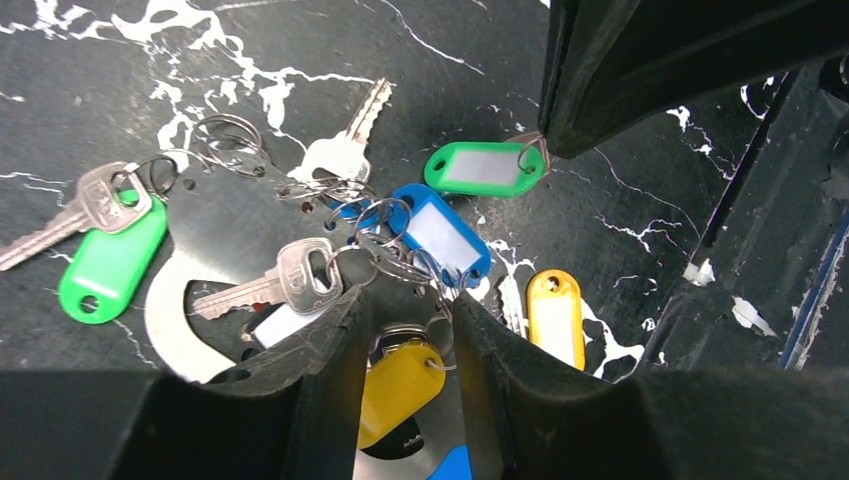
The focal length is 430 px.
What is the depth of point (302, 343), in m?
0.092
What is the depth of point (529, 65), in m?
0.189
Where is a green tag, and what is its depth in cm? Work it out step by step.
Pixel: (107, 269)
Edges: (83, 241), (143, 274)
Apparent span = sqrt((143 - 83)^2 + (274 - 241)^2) = 68 px
Real span: about 2.2 cm
Distance = focal length * real span / apparent span = 430 * 2.2 / 68 = 13.9 cm
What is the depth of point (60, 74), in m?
0.150
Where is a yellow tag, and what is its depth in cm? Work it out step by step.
Pixel: (556, 320)
Edges: (529, 321), (582, 319)
Apparent span = sqrt((582 - 529)^2 + (321 - 319)^2) = 53 px
Real span: about 2.3 cm
Distance = focal length * real span / apparent span = 430 * 2.3 / 53 = 18.7 cm
